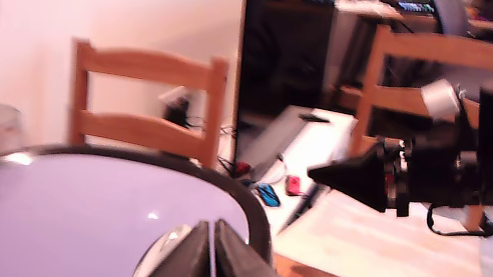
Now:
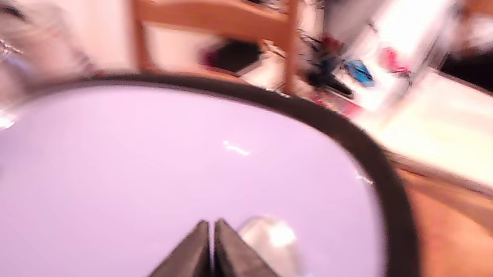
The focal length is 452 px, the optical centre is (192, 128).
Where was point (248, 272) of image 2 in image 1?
on the gripper
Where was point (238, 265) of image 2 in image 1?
on the gripper
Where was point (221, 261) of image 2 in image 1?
on the gripper
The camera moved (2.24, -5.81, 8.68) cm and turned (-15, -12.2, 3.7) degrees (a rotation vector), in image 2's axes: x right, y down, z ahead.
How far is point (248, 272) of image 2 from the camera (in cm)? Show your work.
In image 1: it moves with the camera, so can't triangulate
Depth by eye ~ 9.7 cm
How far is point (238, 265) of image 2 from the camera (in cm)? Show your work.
In image 1: it moves with the camera, so can't triangulate
Depth by eye ~ 10.0 cm
